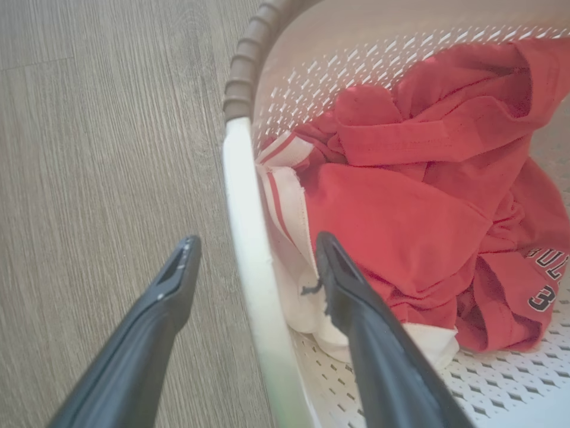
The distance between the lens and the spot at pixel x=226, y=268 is 24 centimeters.
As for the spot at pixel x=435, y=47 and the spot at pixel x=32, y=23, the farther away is the spot at pixel x=32, y=23.
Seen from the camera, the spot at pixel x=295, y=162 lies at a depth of 19 centimeters.
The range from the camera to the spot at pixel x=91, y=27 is 24 centimeters.
